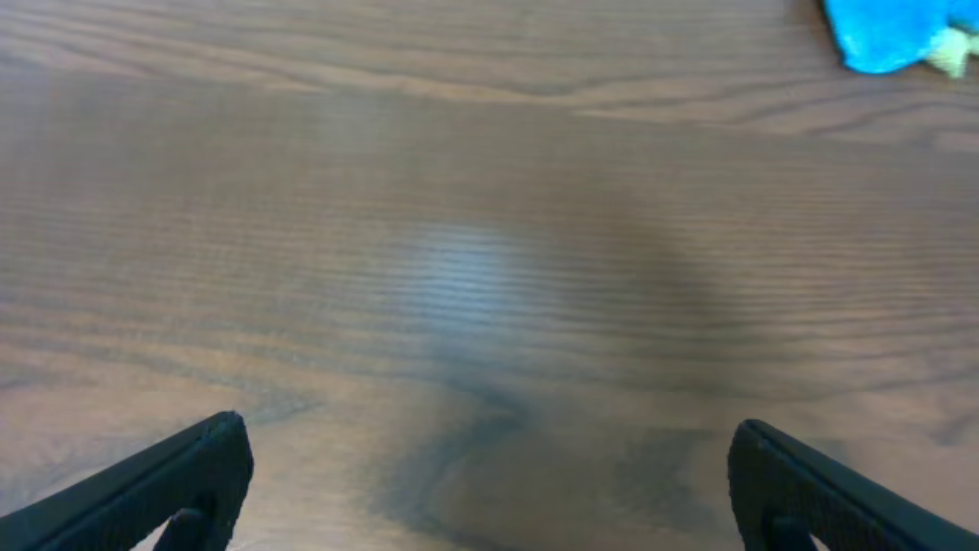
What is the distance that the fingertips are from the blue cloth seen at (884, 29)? roughly 15.9 inches
